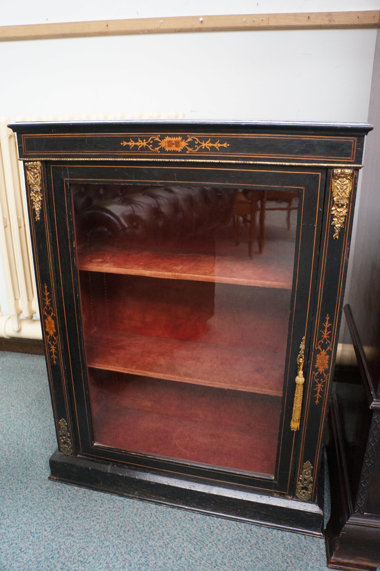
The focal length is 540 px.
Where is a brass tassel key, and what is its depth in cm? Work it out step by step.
Location: (298, 389)
Opposite edges: (295, 429), (304, 337)
Size in the image = sqrt((304 - 295)**2 + (429 - 337)**2) = 92 px
Real size ~ 22.2 cm
Distance = focal length * real size / size in the image = 540 * 22.2 / 92 = 130.3 cm
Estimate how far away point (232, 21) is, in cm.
165.3
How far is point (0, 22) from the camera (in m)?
1.836
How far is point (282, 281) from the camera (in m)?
1.244
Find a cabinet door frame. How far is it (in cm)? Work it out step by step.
Location: (299, 302)
Opposite edges: (138, 163), (248, 487)
Size in the image = sqrt((248 - 138)**2 + (487 - 163)**2) = 342 px
Real size ~ 81.7 cm
Distance = focal length * real size / size in the image = 540 * 81.7 / 342 = 129.0 cm
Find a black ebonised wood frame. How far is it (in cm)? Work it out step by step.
Location: (308, 298)
Opposite edges: (185, 121), (213, 513)
Size in the image = sqrt((213 - 185)**2 + (513 - 121)**2) = 393 px
Real size ~ 91.1 cm
Distance = focal length * real size / size in the image = 540 * 91.1 / 393 = 125.2 cm
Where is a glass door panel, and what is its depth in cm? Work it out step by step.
Location: (185, 319)
Opposite edges: (172, 186), (204, 463)
Size in the image = sqrt((204 - 172)**2 + (463 - 186)**2) = 279 px
Real size ~ 72.2 cm
Distance = focal length * real size / size in the image = 540 * 72.2 / 279 = 139.7 cm
